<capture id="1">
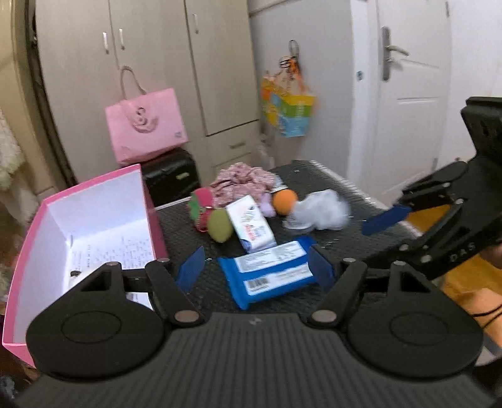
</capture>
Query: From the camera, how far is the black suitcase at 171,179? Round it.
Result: 0.92 m
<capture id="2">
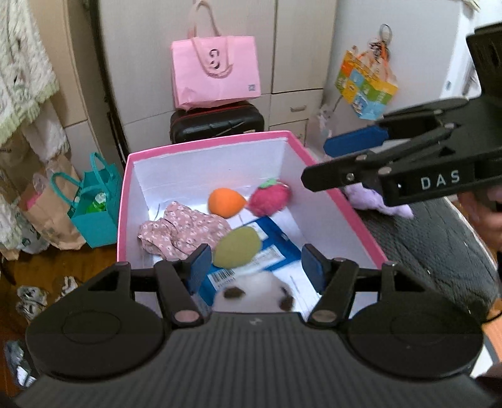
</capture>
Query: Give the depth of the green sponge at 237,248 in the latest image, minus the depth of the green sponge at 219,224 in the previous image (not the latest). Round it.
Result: -0.10 m
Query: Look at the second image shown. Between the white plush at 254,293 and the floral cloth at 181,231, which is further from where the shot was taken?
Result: The floral cloth
